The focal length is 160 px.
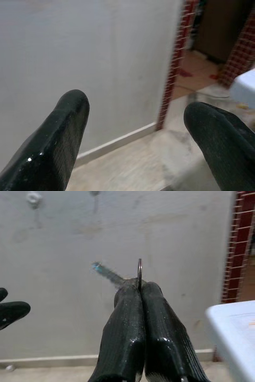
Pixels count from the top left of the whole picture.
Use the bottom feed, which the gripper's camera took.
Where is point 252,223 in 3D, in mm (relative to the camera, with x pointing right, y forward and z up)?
(420, 534, 206)

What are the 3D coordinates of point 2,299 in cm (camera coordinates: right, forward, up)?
(-19.5, 24.8, -2.3)

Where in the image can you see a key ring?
(140, 272)

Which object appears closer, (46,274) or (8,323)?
(8,323)

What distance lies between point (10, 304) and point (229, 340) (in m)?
0.289

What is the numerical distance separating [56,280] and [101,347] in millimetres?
775

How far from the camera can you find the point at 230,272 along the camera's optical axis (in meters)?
0.636

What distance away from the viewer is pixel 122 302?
0.071m

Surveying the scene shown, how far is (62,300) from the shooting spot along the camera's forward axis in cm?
78.5

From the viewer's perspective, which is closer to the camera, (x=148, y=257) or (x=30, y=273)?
(x=148, y=257)

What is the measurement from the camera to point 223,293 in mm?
691

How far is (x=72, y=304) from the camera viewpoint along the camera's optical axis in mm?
784

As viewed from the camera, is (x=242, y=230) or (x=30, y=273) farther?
(x=30, y=273)

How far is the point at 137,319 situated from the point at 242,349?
21.8 centimetres

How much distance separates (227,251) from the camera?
59.8cm

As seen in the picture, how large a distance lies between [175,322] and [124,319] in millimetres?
20

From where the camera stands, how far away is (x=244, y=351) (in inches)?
8.03

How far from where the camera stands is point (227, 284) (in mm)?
665
